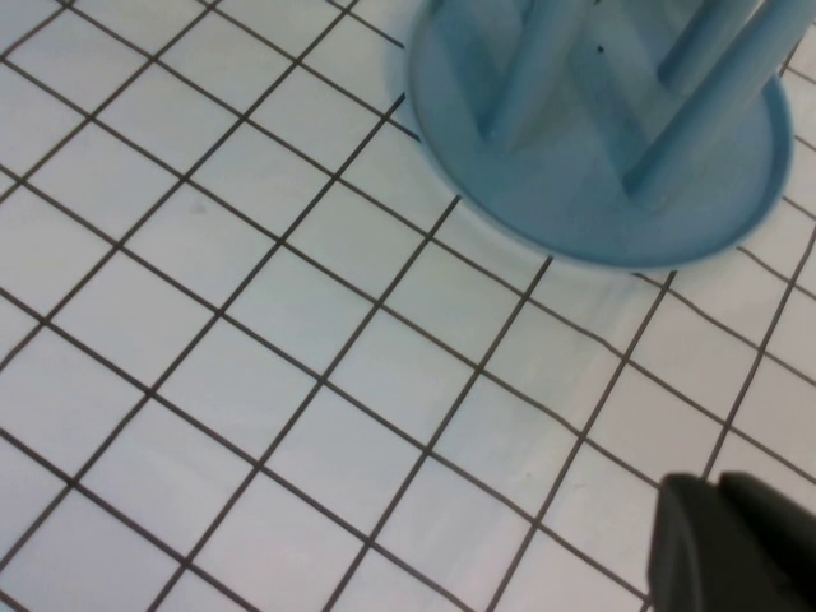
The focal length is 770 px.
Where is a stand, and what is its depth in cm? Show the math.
Location: (599, 191)
Edges: (420, 135), (793, 135)
Size in the image = 793 − 420 = 373 px
Physical size ≈ 18.3 cm
Distance = focal length × physical size ÷ size in the image = 770 × 18.3 ÷ 373 = 37.8 cm
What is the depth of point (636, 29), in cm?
39.7
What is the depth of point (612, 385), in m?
0.32
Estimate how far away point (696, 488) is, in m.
0.11
